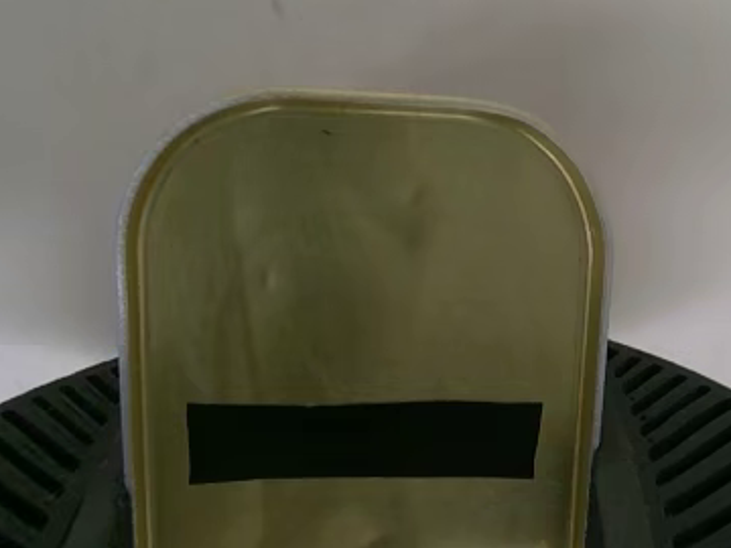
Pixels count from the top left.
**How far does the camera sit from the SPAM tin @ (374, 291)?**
Roughly 4 inches.

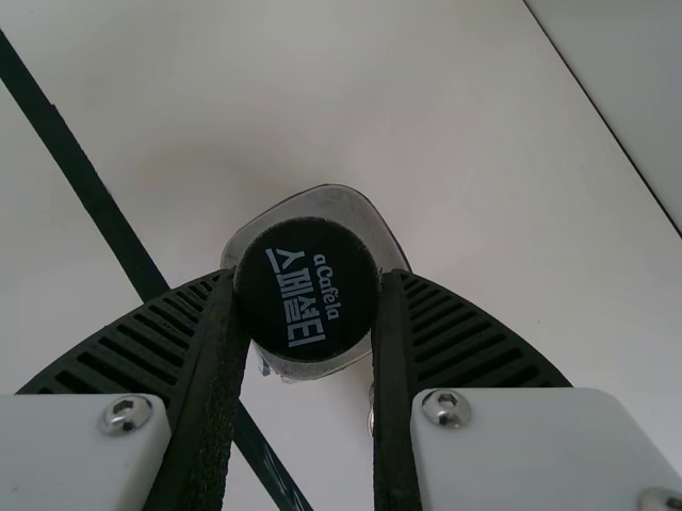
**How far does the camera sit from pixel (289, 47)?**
Roughly 11 inches.

